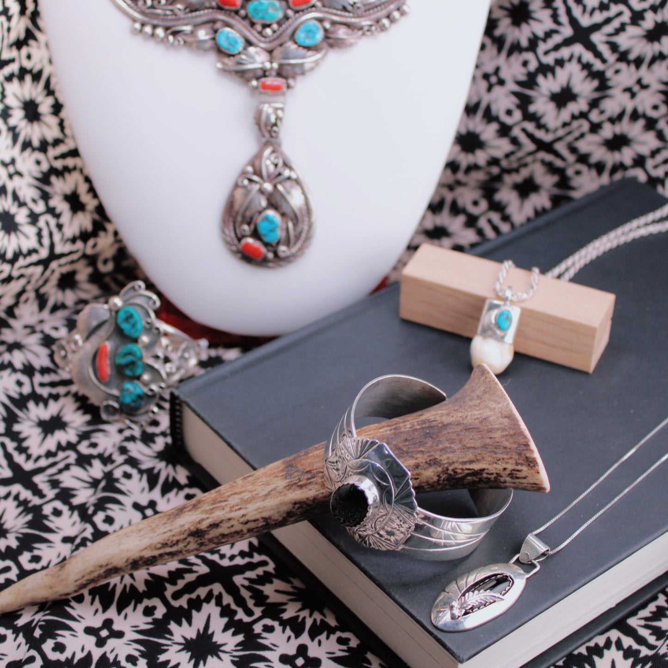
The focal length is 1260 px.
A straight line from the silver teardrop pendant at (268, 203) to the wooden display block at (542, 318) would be 4.7 in long.
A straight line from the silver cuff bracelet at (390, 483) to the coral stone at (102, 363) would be 6.4 in long.
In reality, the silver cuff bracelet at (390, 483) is 2.3 in wide.
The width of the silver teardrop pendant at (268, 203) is 1.4 in.
